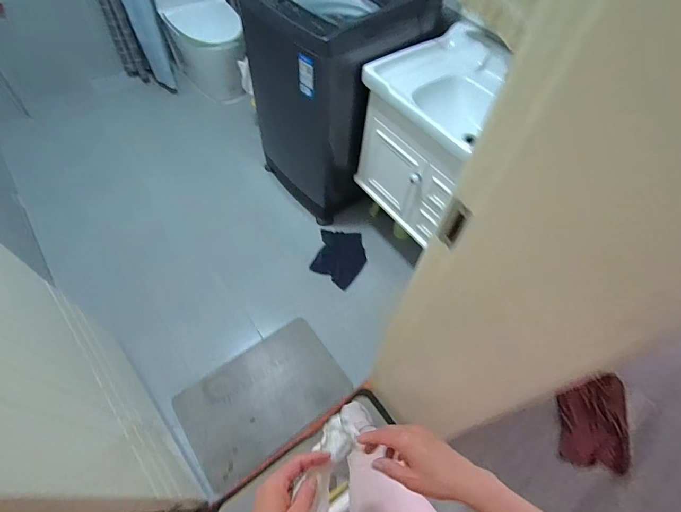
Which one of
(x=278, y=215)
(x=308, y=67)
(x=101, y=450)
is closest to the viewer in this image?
(x=101, y=450)

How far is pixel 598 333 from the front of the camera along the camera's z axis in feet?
4.886

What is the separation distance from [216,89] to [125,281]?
1.402m

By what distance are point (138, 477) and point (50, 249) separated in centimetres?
139.5

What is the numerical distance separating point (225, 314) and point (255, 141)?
3.706ft

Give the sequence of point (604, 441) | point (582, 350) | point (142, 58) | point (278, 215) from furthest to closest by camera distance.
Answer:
point (142, 58) > point (278, 215) > point (582, 350) > point (604, 441)

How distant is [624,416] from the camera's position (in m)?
1.400

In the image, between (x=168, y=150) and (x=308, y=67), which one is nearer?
(x=308, y=67)

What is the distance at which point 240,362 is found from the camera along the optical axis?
4.689 ft

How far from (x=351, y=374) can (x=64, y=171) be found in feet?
6.219

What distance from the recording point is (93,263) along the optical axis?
5.595ft

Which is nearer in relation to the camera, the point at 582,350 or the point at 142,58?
the point at 582,350

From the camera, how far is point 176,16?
217.2 cm

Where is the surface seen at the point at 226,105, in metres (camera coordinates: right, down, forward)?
(-0.741, -0.980, 2.388)

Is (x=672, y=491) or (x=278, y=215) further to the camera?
(x=278, y=215)

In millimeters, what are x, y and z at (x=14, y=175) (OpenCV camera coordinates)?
(-1663, -413, 1870)

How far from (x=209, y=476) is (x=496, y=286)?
4.394 ft

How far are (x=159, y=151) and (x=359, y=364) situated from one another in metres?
1.784

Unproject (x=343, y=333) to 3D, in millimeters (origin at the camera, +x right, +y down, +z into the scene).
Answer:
(15, 331, 1571)

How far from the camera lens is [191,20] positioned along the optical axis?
87.78 inches

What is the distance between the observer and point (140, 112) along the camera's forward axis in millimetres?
2418

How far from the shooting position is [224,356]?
1.519 meters

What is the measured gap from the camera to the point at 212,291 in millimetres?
1653
